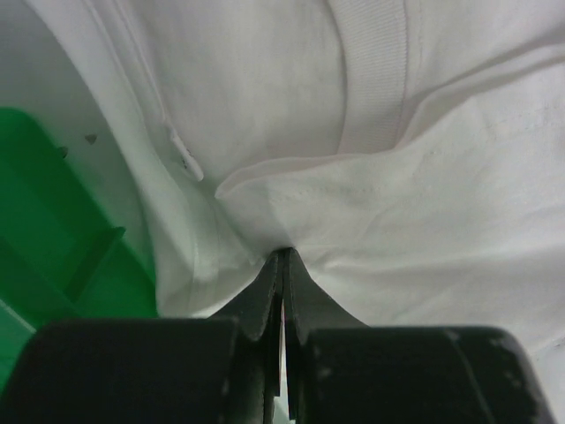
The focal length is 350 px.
Operator: is pixel (72, 85) nearer to camera compared to pixel (444, 173)
Write 1 for yes and 0 for no.
Robot: 1
Operator: I'm trying to figure out if pixel (8, 341) or pixel (535, 109) is closer to the camera. Which?
Robot: Pixel (8, 341).
Operator: I'd like to know the distance between pixel (444, 173) and pixel (244, 136). Use cm.
Robot: Approx. 8.1 cm.
